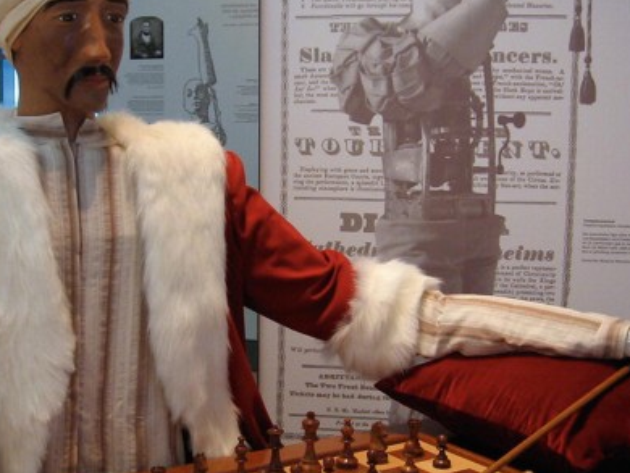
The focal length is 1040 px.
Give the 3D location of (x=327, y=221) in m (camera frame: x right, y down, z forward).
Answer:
(0.04, -0.04, 3.19)

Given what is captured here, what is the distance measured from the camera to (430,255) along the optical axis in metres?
3.14

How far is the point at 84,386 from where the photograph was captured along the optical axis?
1.72 m

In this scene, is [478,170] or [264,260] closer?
[264,260]

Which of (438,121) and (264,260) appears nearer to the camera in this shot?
(264,260)

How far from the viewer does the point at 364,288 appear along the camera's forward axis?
1.91m

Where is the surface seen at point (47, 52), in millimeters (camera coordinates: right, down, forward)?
(-453, -312, 1743)

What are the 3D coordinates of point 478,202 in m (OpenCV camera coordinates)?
(0.49, -0.10, 3.13)

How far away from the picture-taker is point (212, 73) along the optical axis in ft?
10.4

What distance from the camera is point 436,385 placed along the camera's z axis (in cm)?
183

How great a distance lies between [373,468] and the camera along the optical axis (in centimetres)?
164

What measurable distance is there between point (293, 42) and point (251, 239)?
136 centimetres

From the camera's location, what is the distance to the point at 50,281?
1645 millimetres

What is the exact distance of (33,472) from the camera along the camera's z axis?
1612 mm

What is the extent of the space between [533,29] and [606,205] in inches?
21.9

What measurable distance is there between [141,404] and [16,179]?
438 mm

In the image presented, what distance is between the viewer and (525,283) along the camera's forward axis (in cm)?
316

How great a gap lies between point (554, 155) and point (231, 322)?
1.55m

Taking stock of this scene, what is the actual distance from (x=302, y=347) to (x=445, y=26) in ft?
3.48

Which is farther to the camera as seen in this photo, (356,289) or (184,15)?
(184,15)

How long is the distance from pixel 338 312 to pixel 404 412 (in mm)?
1416
